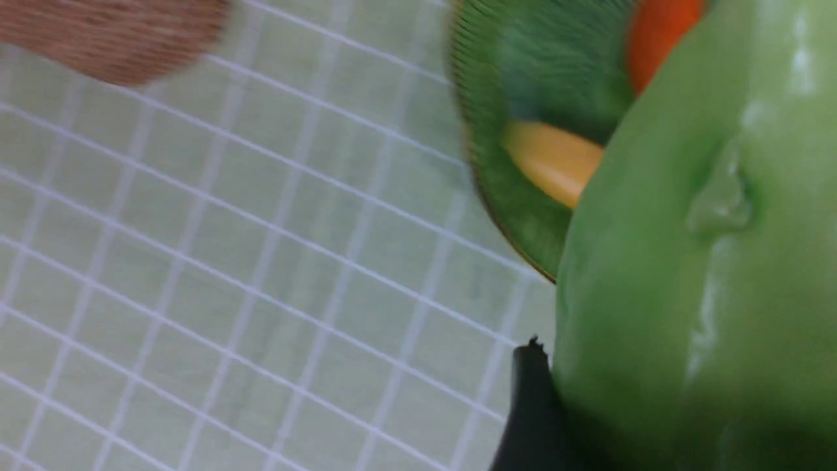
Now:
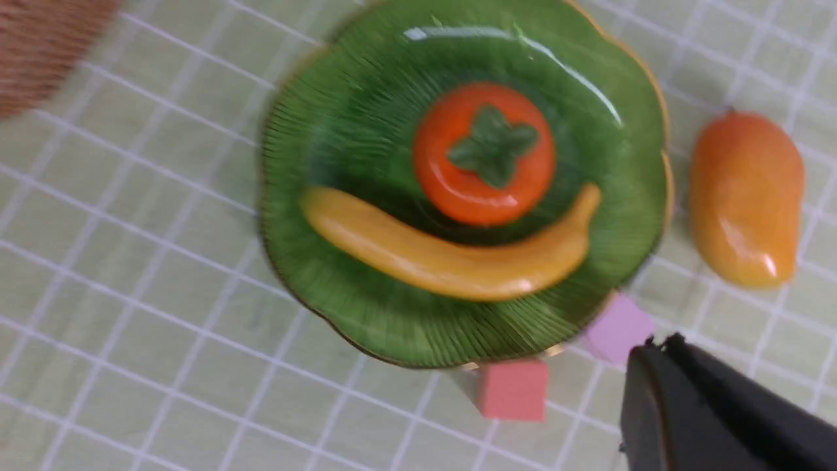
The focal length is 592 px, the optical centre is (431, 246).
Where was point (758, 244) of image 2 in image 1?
out of view
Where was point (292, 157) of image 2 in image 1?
[483, 89]
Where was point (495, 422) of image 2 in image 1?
hidden
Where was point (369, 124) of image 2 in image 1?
[567, 46]
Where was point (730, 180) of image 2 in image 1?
out of view
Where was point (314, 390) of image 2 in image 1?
hidden
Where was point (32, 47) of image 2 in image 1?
out of view
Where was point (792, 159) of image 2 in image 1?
out of view
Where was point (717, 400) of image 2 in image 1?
on the gripper
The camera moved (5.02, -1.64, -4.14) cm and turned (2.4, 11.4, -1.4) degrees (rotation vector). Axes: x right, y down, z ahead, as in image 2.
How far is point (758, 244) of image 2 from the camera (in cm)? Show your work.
Same point in image 1: out of view, so can't triangulate
Estimated depth ≈ 36.6 cm
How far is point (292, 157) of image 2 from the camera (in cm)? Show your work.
Same point in image 1: (483, 89)
Lens distortion: small
Without the rotation = (483, 89) rotated by (-2.4, -11.4, 1.4) degrees = (368, 115)
Disparity in x = 368 - 292 = 76 px
Pixels from centre = 368 - 431 = -63 px
Depth = (focal length × move right - pixels from centre × move ahead) / disparity = (592 × 5.02 - (-63) × (-4.14)) / 76 = (2971.84 - 260.82) / 76 = 2711.02 / 76 = 35.7 cm
